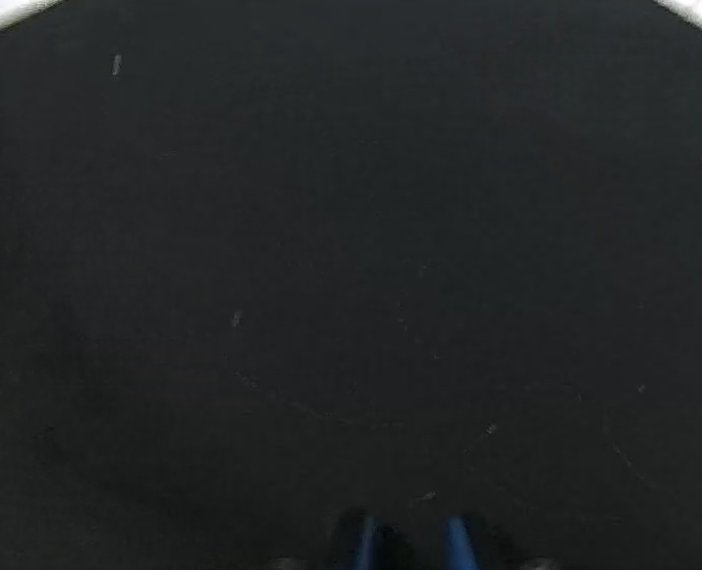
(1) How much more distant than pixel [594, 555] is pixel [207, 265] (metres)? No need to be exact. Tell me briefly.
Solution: Something like 0.04 m.
